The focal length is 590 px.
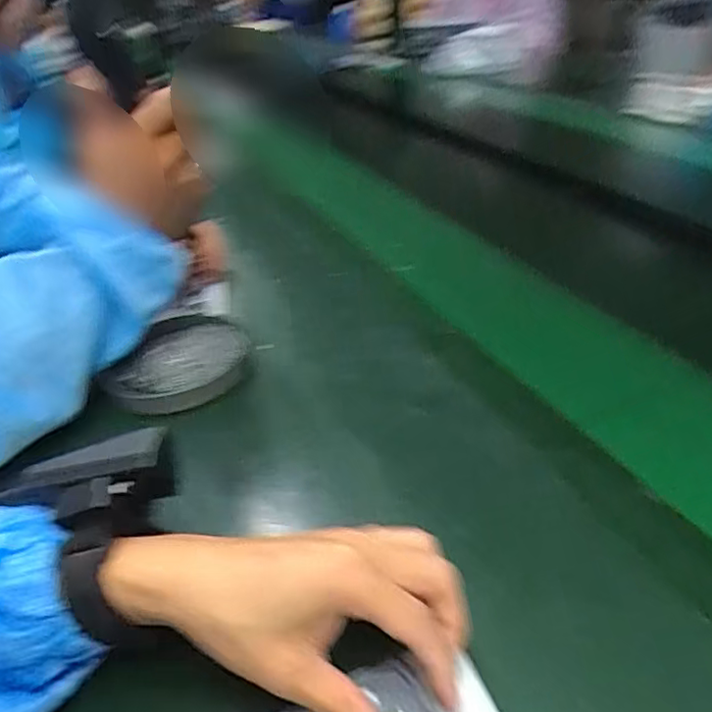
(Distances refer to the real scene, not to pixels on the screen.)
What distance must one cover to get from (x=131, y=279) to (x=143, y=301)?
2.0cm

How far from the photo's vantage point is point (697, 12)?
2.180 m

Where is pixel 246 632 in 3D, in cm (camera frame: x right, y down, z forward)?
(-4.4, 11.2, 24.0)

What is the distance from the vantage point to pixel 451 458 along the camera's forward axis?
0.379 meters

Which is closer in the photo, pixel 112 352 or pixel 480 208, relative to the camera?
pixel 112 352

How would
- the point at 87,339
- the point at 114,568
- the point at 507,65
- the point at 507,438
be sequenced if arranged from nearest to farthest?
1. the point at 114,568
2. the point at 507,438
3. the point at 87,339
4. the point at 507,65

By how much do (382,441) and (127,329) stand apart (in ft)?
0.729

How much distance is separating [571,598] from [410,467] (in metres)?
0.122

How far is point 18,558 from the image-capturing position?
0.884 ft

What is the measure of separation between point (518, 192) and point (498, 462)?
82.5 cm

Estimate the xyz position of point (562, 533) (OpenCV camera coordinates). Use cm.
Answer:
(11.3, 9.6, 32.4)

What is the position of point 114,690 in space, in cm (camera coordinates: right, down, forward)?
(-11.4, 15.7, 27.9)

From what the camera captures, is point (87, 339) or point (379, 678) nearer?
point (379, 678)

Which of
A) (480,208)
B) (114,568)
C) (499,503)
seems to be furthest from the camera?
(480,208)

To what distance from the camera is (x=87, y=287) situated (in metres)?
0.434

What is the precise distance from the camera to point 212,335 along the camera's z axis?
0.521m

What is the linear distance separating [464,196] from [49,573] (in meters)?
1.004

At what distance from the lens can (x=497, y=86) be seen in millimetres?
1484

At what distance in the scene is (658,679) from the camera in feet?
0.866

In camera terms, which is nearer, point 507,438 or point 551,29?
point 507,438

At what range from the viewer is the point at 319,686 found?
0.784ft

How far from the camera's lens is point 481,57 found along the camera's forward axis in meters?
1.412

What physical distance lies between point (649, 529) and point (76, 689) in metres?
0.300
